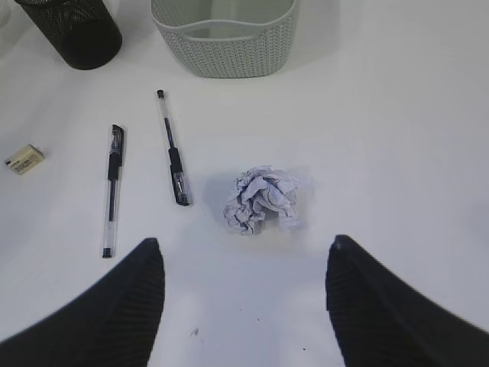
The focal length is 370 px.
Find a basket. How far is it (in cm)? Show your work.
Pixel: (225, 45)
Opposite edges: (163, 39), (293, 39)
Size in pixels = 293 - 163 = 130 px
Real size ≈ 13.3 cm
Distance = focal length × real size / size in pixels = 370 × 13.3 / 130 = 37.9 cm
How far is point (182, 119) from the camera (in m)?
0.42
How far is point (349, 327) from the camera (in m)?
0.10
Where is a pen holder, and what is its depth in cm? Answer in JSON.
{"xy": [73, 30], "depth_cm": 42.8}
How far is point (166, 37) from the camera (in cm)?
38.2
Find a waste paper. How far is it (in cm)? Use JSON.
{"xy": [262, 199], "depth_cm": 33.2}
